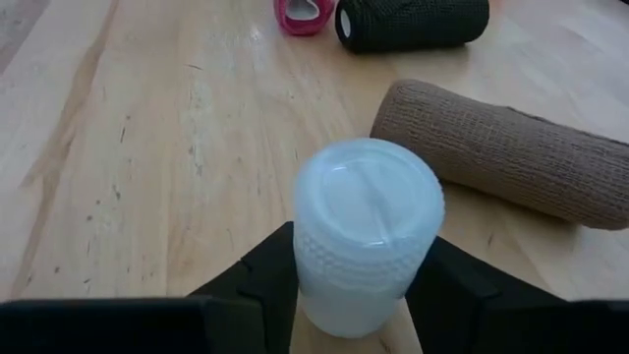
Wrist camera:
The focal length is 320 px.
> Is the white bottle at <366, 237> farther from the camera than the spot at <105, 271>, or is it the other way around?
the spot at <105, 271>
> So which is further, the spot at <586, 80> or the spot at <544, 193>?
the spot at <586, 80>
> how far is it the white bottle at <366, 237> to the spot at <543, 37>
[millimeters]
300 mm
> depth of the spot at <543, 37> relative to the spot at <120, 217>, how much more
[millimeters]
134 mm
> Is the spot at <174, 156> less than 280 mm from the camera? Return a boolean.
true
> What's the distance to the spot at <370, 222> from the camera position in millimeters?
68 mm
